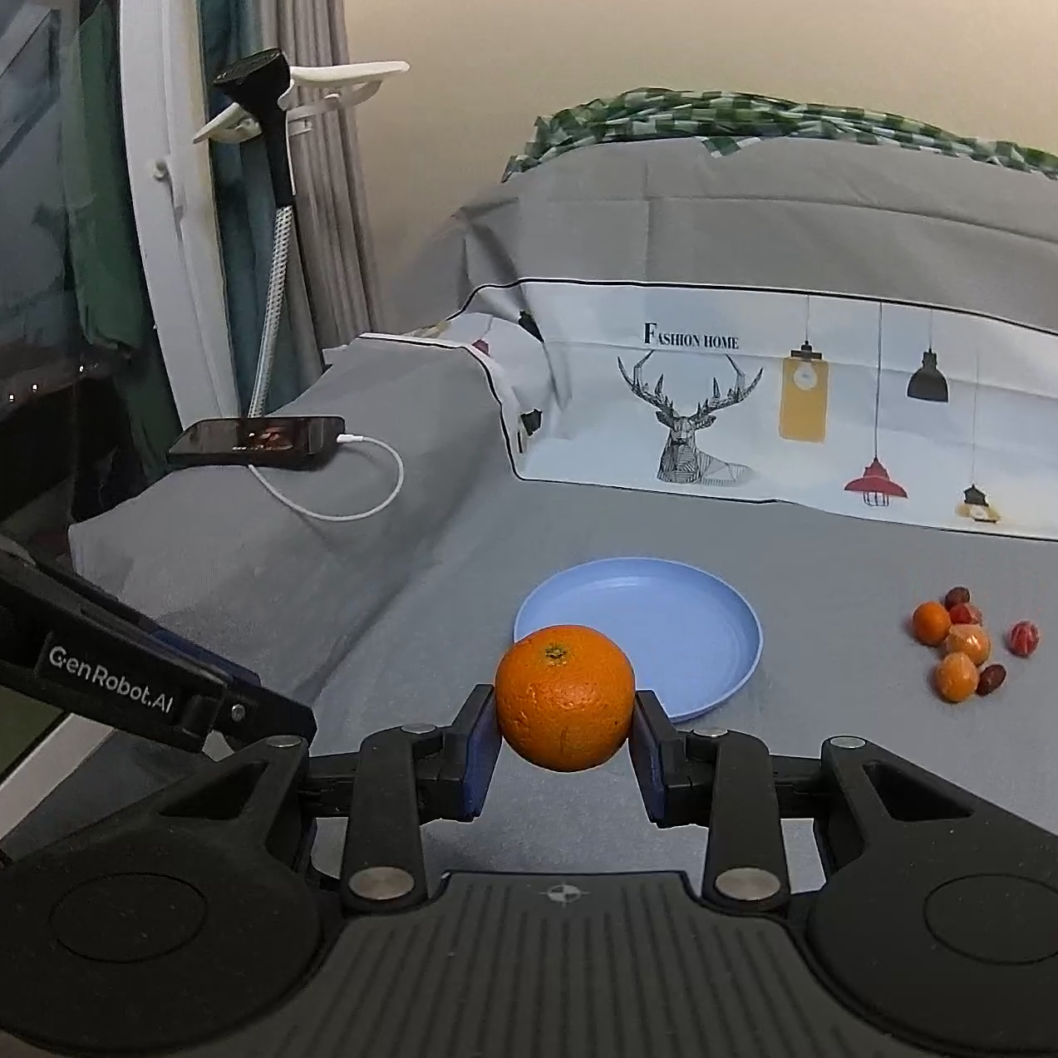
Across the image, toward the large orange located at x=564, y=688, which way does the black phone need to go? Left or right?
Answer: Right
is the large orange located at x=564, y=688 more than 5 centimeters across
Answer yes or no.
Answer: No
To get the blue plate located at x=689, y=636 to the horizontal middle of the wrist-camera image, which way does it need to be moved sideways?
Answer: Left
